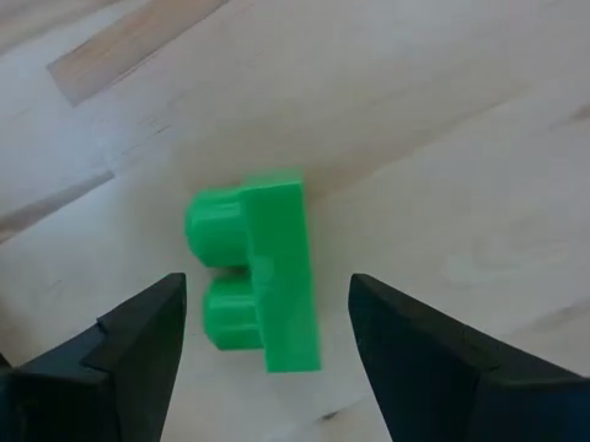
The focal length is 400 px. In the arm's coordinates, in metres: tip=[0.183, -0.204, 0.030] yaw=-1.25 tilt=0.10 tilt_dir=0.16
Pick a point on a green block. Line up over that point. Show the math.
Green block: at (259, 273)
Going straight down, the gripper lands at: (269, 273)
Gap right in the picture ≈ -0.003 m
Gap up in the picture ≈ 0.000 m
Picture right, in the arm's axes = (cos(yaw), sin(yaw)) = (cos(-1.25), sin(-1.25)) = (0.315, -0.949)
Picture up, in the arm's axes = (-sin(yaw), cos(yaw)) = (0.949, 0.315)
Move = gap right · picture right + gap up · picture up = -0.003 · (0.315, -0.949) + 0.000 · (0.949, 0.315) = (-0.001, 0.003) m
Target = tip + move = (0.183, -0.204) + (-0.001, 0.003) = (0.182, -0.201) m
Length of the move = √((-0.001)² + 0.003²) = 0.003 m
Lined up before moving (within 0.02 m)? 0.003 < 0.02, so yes
